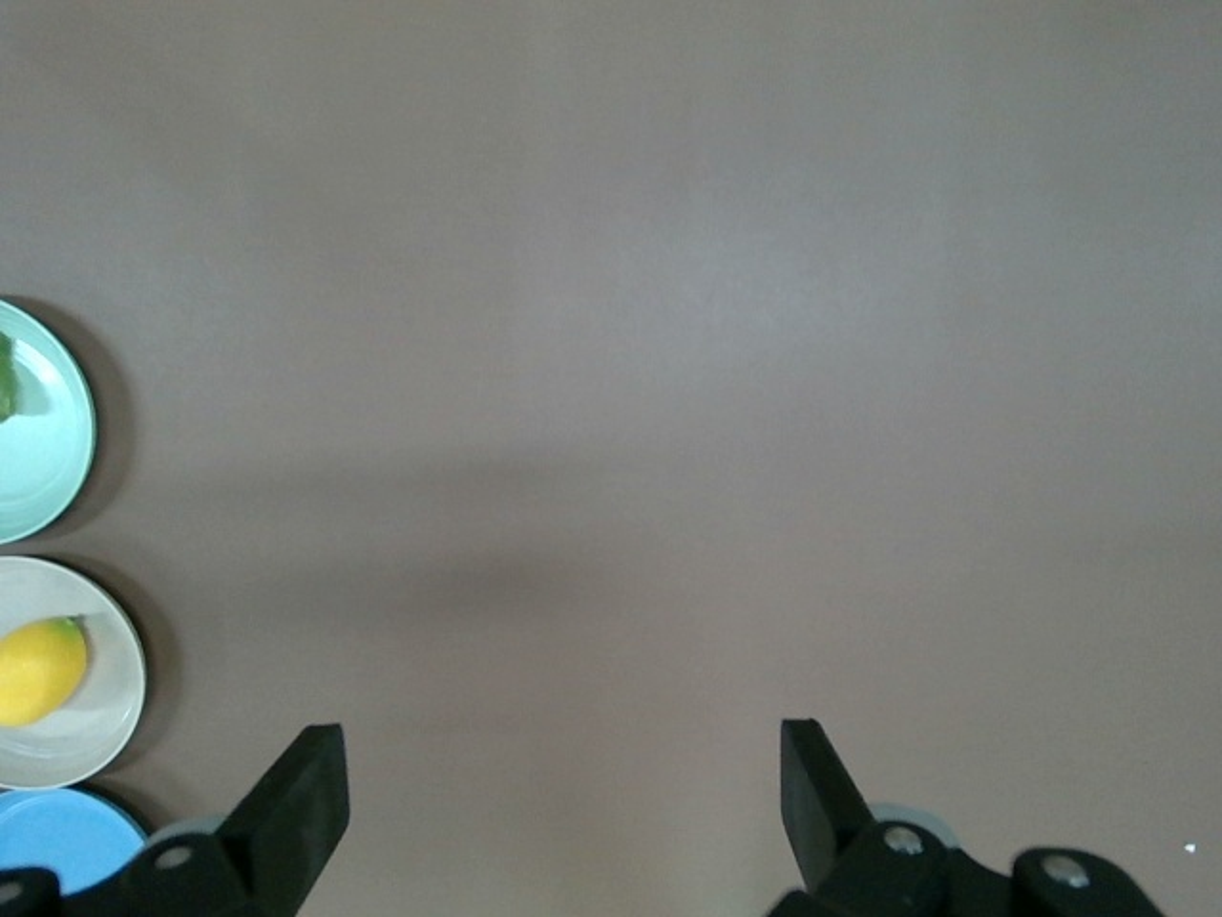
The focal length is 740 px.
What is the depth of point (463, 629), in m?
0.61
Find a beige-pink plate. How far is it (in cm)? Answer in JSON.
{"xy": [113, 650], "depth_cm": 59.2}
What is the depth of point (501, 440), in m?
0.59
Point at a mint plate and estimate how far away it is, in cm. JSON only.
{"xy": [44, 442], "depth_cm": 56.7}
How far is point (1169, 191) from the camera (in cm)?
55.6
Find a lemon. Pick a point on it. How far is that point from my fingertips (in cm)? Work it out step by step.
Where the fingertips would meet: at (567, 730), depth ≈ 16.4 cm
Lemon: at (41, 673), depth ≈ 55.5 cm
Ahead = object depth − fingertip depth = 55.5 − 16.4 = 39.1 cm
Right of the fingertips ≈ -42.5 cm
Down from the fingertips ≈ 10.1 cm
Total distance = √(ahead² + right² + down²) = √(39.1² + (-42.5)² + 10.1²) = 58.6 cm
